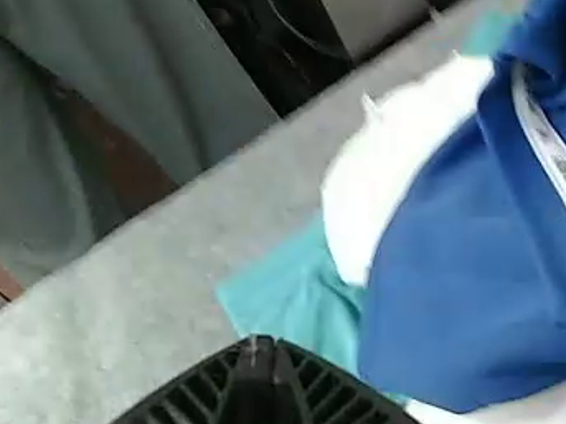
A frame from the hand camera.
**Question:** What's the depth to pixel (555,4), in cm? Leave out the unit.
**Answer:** 23.3

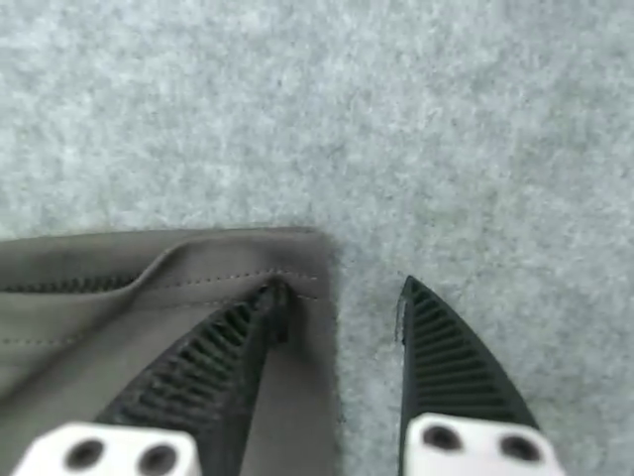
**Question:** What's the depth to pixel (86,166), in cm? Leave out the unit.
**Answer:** 11.6

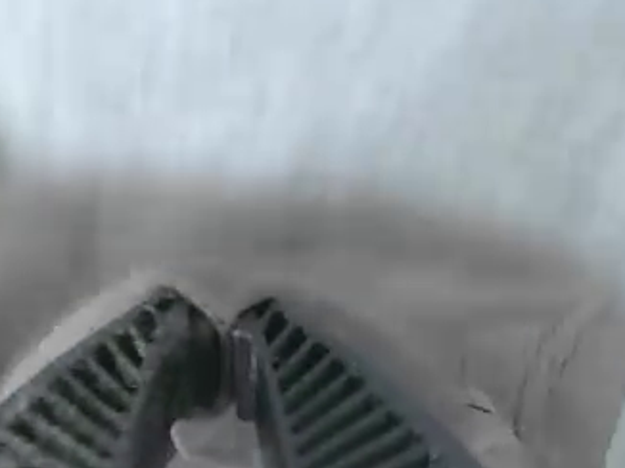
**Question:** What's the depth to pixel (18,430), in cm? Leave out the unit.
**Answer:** 9.8

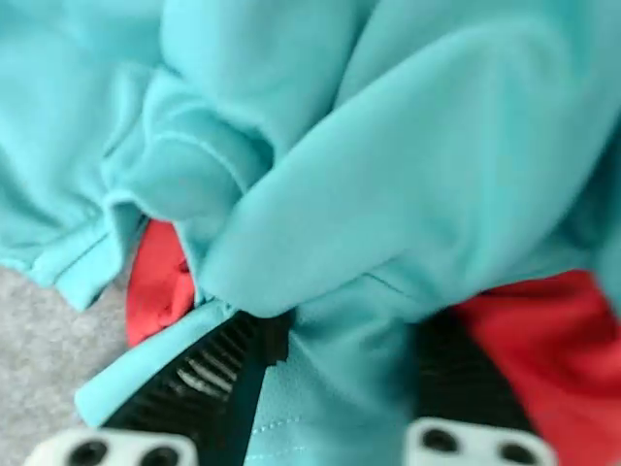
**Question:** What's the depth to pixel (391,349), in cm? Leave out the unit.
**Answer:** 11.0

